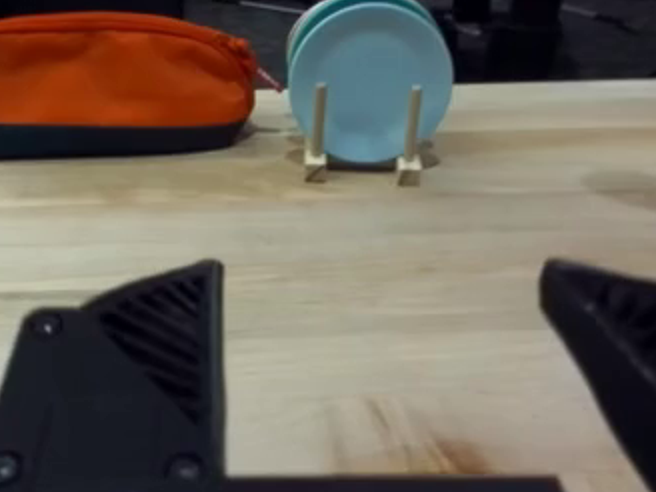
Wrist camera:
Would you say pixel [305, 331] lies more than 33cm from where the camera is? Yes
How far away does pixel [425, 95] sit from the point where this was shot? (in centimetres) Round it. About 53cm
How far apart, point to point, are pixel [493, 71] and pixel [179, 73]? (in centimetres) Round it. About 136cm
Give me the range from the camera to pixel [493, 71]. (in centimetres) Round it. About 177cm
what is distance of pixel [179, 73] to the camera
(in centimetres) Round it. About 54cm
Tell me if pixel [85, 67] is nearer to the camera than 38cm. No
